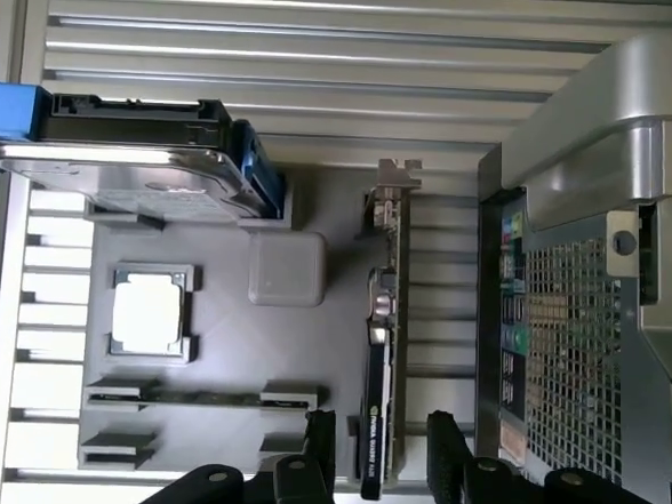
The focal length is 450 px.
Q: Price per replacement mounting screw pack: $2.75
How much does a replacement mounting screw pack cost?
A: A replacement mounting screw pack costs $2.75.
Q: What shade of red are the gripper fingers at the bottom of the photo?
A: They're black, not red.
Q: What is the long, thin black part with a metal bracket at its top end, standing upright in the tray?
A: It is an NVIDIA Quadro graphics card.
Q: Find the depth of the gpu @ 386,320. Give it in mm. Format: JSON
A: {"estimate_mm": 232}
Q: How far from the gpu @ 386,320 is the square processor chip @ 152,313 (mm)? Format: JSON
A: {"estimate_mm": 159}
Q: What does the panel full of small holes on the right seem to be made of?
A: It seems to be made of metal.
